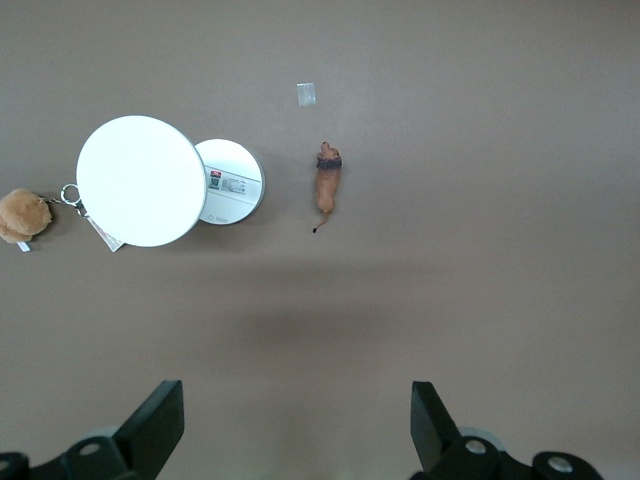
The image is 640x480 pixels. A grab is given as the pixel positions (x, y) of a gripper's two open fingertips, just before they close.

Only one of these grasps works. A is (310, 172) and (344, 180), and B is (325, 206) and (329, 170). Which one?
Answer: A

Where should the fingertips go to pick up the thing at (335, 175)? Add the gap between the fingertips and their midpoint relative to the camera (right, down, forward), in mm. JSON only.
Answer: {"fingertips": [[311, 173], [345, 174]], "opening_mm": 46, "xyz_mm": [7, -95, 524]}

